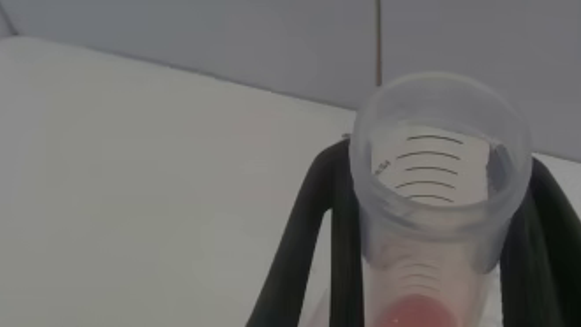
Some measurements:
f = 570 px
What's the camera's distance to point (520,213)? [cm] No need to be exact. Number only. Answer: 10
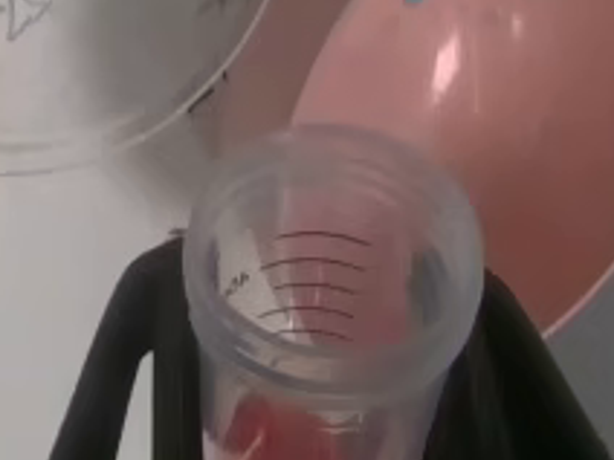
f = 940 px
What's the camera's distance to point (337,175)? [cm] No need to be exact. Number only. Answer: 12
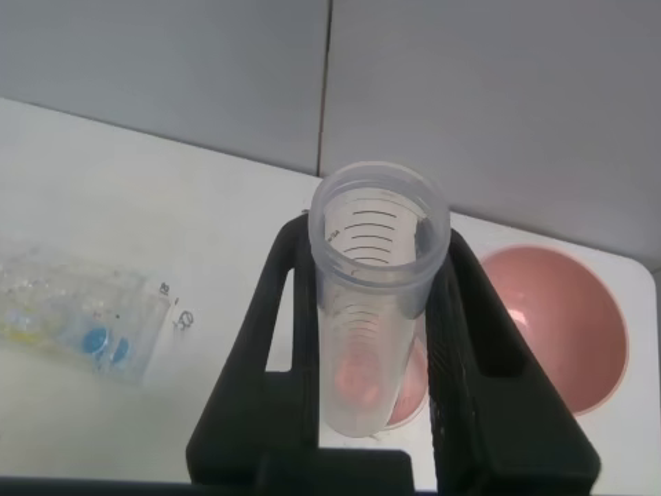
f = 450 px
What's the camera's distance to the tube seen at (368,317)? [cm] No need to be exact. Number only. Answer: 11
